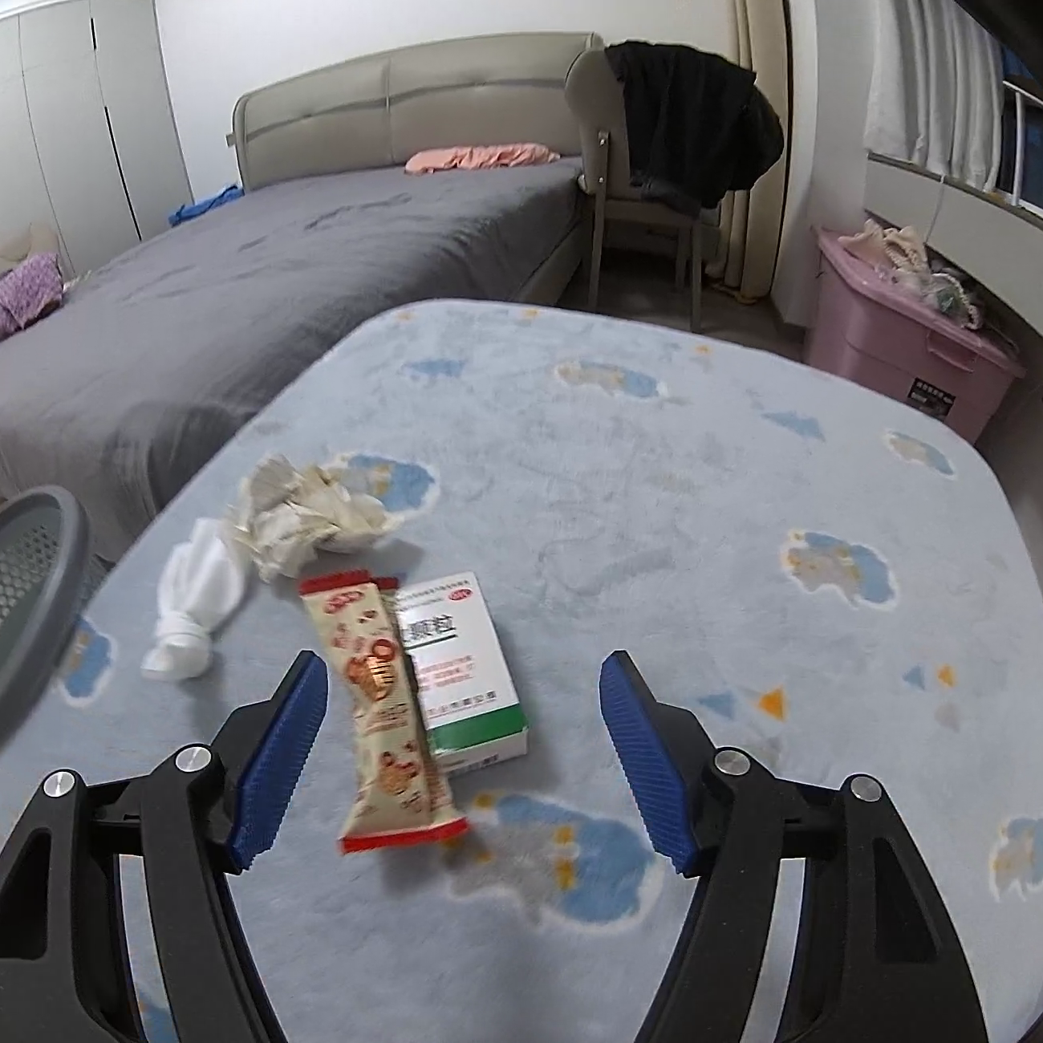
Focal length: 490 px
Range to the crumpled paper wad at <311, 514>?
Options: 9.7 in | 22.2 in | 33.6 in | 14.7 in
9.7 in
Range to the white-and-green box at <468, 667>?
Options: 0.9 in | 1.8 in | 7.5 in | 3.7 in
7.5 in
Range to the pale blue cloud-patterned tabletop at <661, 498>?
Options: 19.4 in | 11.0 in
11.0 in
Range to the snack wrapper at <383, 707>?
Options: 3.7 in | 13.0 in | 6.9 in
6.9 in
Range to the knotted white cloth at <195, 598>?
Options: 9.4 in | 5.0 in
9.4 in
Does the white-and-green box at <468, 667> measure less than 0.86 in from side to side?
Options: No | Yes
No
